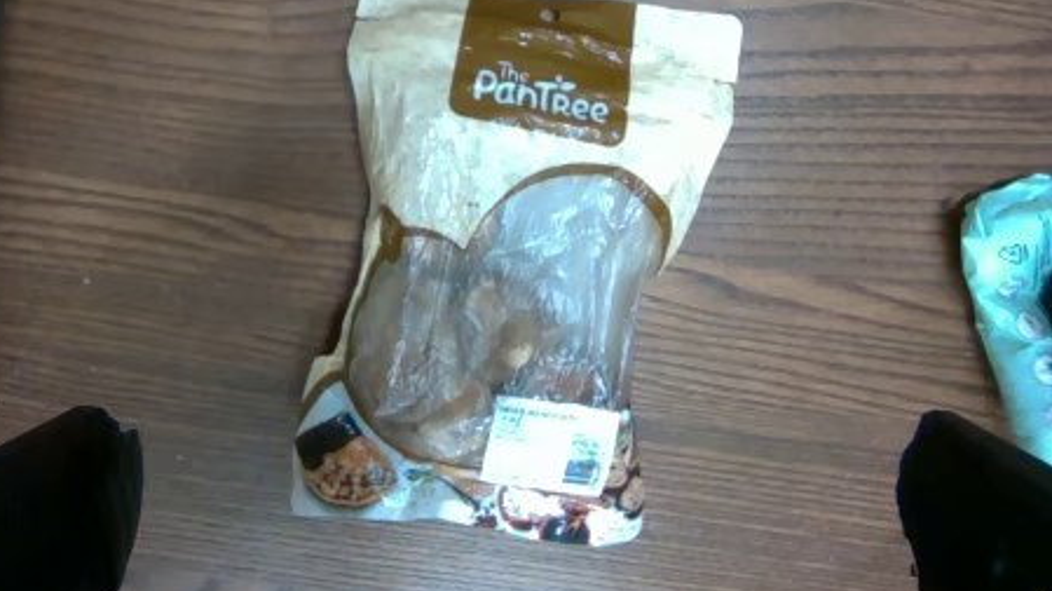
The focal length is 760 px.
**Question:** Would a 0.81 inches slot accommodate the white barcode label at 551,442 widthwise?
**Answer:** No.

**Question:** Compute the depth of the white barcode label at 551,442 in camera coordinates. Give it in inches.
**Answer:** 11.6 inches.

